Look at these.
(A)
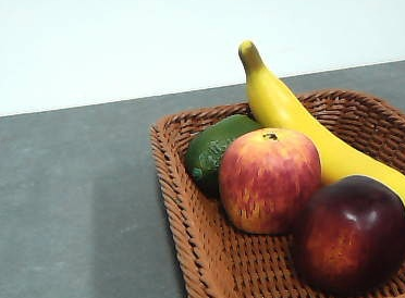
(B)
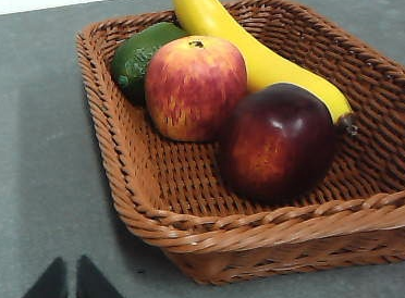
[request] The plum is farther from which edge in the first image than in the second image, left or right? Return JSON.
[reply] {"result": "left"}
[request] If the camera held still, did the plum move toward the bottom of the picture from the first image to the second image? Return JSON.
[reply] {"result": "no"}
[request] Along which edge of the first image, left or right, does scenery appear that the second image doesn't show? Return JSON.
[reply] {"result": "left"}
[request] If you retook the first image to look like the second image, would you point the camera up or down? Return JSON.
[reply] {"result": "down"}
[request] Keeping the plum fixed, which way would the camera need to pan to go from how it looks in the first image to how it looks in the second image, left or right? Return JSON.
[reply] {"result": "right"}
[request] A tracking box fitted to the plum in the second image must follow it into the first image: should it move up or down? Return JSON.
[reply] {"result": "down"}
